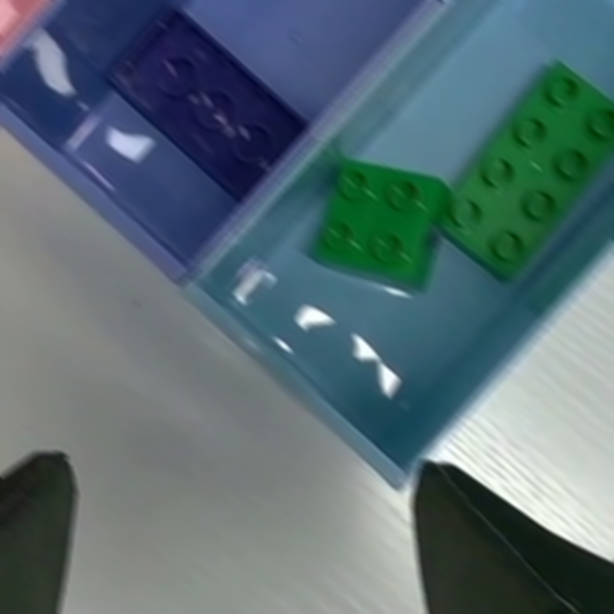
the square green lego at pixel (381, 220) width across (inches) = 1.3
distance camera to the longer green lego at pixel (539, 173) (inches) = 10.9
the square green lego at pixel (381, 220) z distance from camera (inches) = 10.5
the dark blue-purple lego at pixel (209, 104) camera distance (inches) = 11.2
